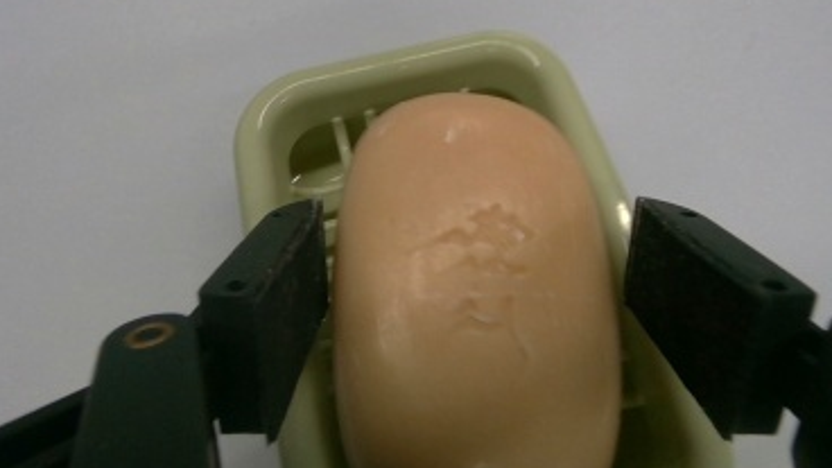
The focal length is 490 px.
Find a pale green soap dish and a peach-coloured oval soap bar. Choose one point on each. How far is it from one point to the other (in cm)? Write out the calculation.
Pale green soap dish: pixel (310, 114), depth ≈ 12.5 cm
Peach-coloured oval soap bar: pixel (480, 390), depth ≈ 7.2 cm
Gap in the image plane ≈ 6.3 cm
Depth gap = 12.5 - 7.2 = 5.3 cm
Total distance = sqrt(gap in the image plane^2 + depth gap^2) = sqrt(6.3^2 + 5.3^2) = 8.2 cm
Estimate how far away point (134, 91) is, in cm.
15.8
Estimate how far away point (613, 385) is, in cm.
8.0
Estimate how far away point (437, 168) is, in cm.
8.5
